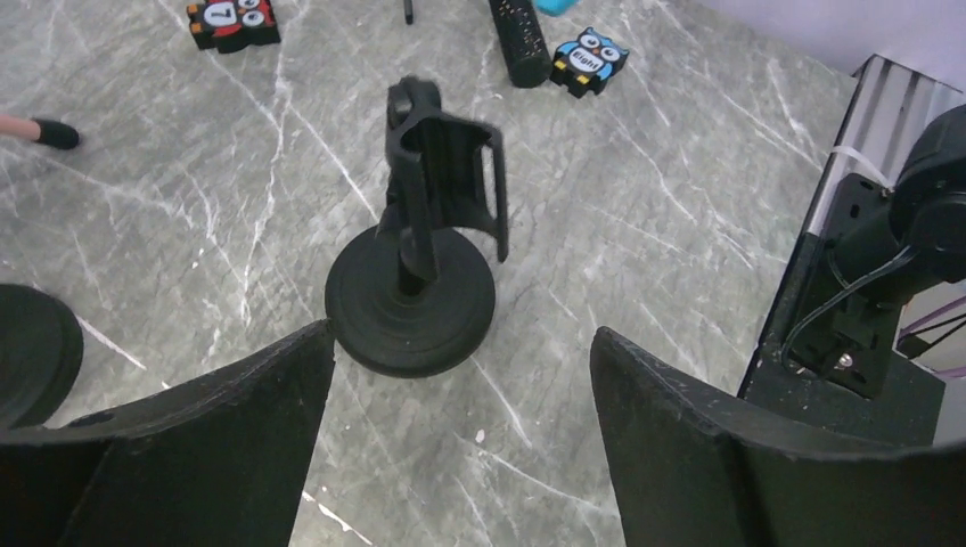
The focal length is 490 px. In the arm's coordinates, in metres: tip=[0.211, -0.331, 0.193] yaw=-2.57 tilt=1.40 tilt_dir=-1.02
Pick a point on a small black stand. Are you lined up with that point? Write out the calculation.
Small black stand: pixel (410, 290)
Spot straight below the gripper: (440, 445)
Offset right in the image ≈ -0.025 m
Offset up in the image ≈ 0.091 m
Image right, in the arm's axes = (cos(yaw), sin(yaw)) = (cos(-2.57), sin(-2.57)) = (-0.841, -0.541)
Image up, in the arm's axes = (-sin(yaw), cos(yaw)) = (0.541, -0.841)
Move = offset right × image right + offset up × image up = -0.025 × (-0.841, -0.541) + 0.091 × (0.541, -0.841) = (0.070, -0.063) m
Target = tip + move = (0.211, -0.331) + (0.070, -0.063) = (0.281, -0.394) m
Distance to move = √(0.070² + (-0.063)²) = 0.094 m
Lined up (within 0.02 m)? 0.094 ≥ 0.02, so no
